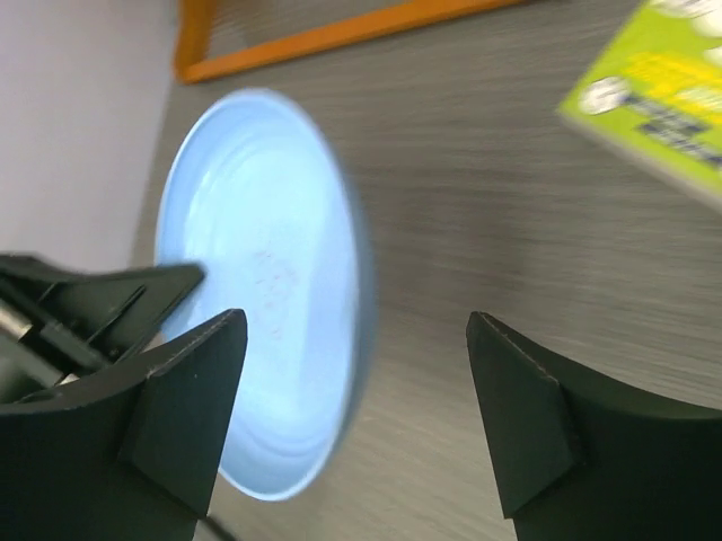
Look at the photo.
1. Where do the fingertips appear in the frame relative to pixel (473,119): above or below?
below
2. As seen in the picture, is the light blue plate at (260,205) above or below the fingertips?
above
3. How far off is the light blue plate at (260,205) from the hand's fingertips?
121 millimeters
